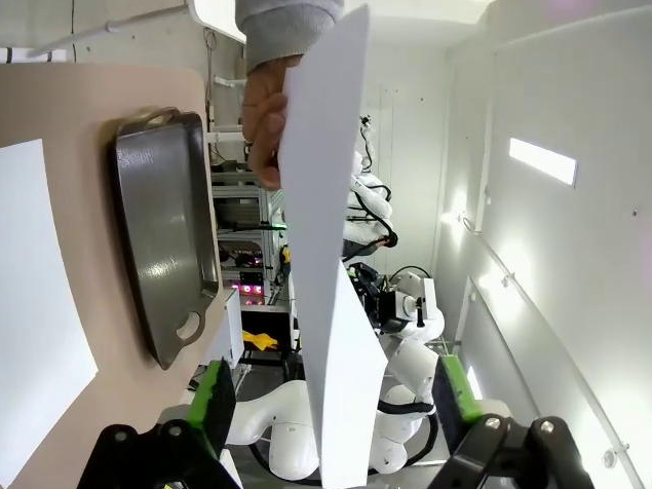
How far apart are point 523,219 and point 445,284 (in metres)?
2.619

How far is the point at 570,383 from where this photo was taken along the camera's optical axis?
1980mm

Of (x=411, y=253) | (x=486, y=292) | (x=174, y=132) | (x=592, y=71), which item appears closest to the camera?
(x=174, y=132)

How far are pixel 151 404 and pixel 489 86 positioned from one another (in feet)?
13.274

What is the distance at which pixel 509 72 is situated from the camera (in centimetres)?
291.1

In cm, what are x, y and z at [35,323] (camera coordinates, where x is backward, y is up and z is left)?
(-29.5, -8.2, 30.3)

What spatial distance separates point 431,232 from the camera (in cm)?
563.5

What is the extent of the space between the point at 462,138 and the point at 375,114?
4.448 ft

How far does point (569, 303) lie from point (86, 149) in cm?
267.2

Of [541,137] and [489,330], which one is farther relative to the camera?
[489,330]

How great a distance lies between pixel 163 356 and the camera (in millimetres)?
560

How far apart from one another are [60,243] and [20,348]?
0.127 m

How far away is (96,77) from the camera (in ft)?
1.210

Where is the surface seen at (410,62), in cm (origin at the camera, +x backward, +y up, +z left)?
(-488.2, 266.4, -123.3)

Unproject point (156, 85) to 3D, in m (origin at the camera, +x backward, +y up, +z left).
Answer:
(-0.525, 0.260, 0.277)

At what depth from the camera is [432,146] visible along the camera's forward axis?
17.244 feet

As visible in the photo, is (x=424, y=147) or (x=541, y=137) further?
(x=424, y=147)

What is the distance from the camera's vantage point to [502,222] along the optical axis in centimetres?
336.9

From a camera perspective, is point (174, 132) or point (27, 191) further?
point (174, 132)

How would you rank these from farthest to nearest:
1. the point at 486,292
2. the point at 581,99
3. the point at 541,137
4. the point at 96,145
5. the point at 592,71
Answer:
the point at 486,292 > the point at 541,137 > the point at 581,99 > the point at 592,71 > the point at 96,145

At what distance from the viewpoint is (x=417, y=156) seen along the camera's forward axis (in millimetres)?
5324

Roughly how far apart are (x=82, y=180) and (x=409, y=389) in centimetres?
76.4

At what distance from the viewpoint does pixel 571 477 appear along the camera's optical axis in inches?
2.55
